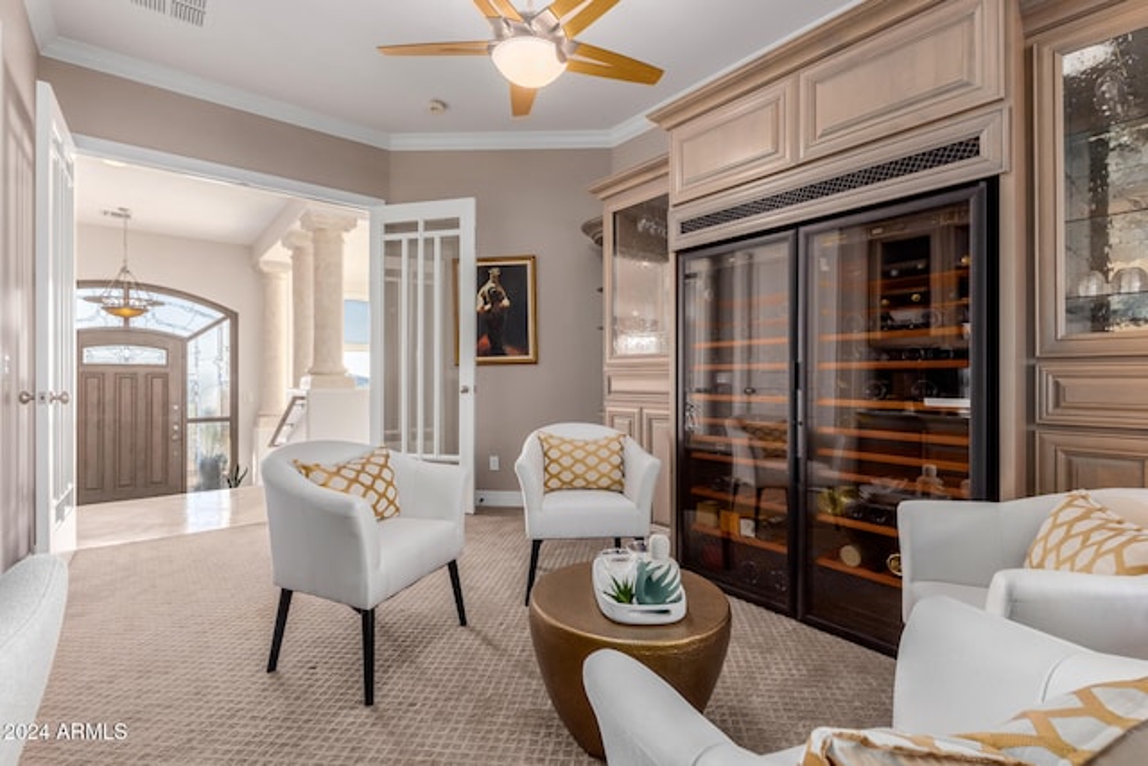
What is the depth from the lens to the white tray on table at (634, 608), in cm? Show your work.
Edge pixels: (593, 592), (685, 592)
Actual span across the line of sight ~ 25.1 cm
Span in pixels = 685 - 593 = 92 px
Focal length ~ 590 px
Distance from the camera = focal length * actual span / span in pixels = 590 * 25.1 / 92 = 161.0 cm
